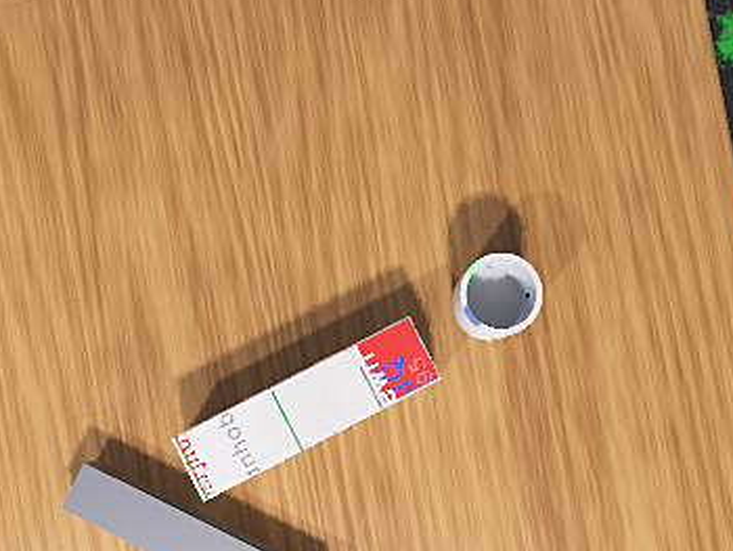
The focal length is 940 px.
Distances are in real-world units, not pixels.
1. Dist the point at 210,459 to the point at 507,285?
16.8 cm
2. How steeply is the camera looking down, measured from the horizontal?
82 deg
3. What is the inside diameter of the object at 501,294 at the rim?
3.2 cm
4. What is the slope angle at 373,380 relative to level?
0 deg
